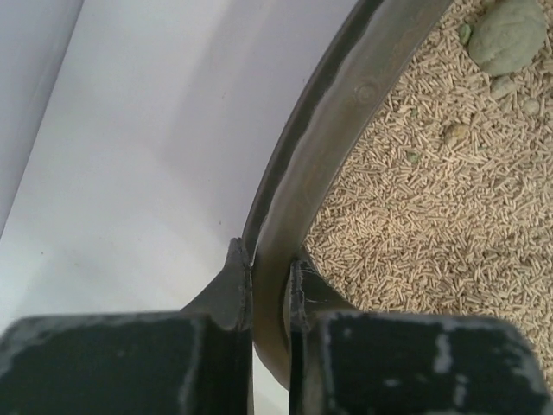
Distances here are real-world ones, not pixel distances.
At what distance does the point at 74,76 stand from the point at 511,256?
1.069 feet

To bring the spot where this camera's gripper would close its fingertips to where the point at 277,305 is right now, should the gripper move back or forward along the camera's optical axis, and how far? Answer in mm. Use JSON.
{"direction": "back", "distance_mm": 29}

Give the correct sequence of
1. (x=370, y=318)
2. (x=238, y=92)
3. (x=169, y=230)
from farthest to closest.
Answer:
(x=169, y=230)
(x=238, y=92)
(x=370, y=318)

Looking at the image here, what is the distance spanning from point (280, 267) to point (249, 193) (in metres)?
0.122

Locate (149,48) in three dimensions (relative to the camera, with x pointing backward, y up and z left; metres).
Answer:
(-0.238, 0.114, 0.093)

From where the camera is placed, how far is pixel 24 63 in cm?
24.6

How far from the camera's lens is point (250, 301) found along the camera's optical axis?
0.088 m

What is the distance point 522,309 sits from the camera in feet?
0.629

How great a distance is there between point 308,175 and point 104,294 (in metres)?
0.249

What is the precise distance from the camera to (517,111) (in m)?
0.176

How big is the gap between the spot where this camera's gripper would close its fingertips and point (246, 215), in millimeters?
92

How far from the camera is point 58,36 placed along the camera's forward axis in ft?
0.832

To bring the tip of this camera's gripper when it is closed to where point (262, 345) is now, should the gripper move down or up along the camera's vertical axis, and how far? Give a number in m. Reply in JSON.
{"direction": "down", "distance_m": 0.032}

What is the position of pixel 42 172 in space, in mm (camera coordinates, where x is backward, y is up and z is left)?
(-281, 30, 200)

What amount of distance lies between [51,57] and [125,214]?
13.5 cm

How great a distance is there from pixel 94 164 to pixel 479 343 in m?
0.290

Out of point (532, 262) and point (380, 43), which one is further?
point (532, 262)

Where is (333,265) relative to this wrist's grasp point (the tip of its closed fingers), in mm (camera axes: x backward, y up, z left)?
(-63, -18, -37)

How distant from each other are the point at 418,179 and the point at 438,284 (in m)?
0.066

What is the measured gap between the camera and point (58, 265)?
292 mm

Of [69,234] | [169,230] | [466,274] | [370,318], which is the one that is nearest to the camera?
[370,318]

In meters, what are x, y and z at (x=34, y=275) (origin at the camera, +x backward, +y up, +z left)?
(-0.302, -0.061, 0.223)

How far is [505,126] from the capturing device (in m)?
0.179

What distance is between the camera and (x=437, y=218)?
0.197 meters

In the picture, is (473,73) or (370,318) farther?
(473,73)

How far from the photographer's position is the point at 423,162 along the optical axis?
19.2 cm
